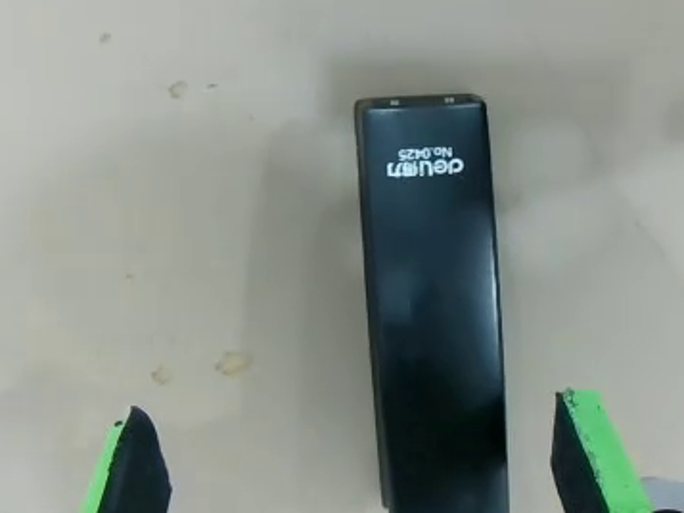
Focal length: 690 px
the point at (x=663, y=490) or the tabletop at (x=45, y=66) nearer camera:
point at (x=663, y=490)
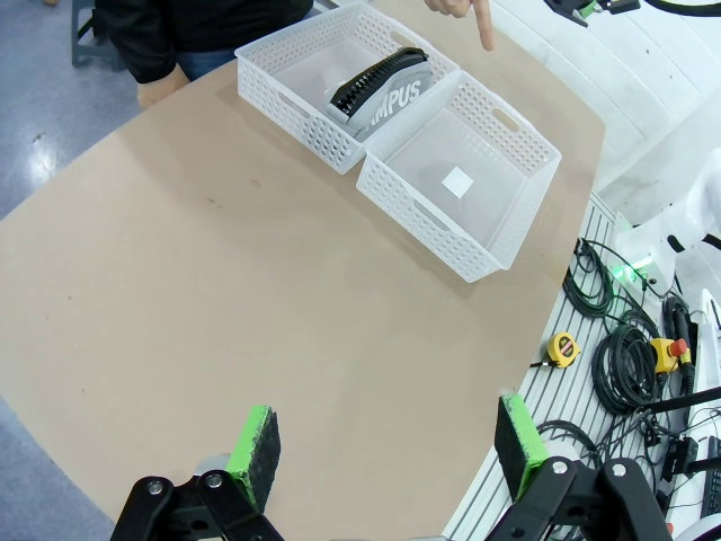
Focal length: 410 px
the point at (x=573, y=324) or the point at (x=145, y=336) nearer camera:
point at (x=145, y=336)
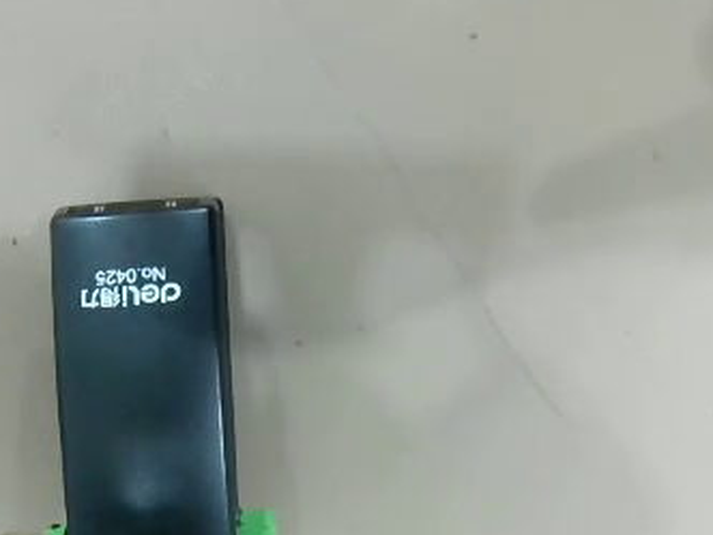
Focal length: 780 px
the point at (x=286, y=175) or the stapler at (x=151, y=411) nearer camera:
stapler at (x=151, y=411)
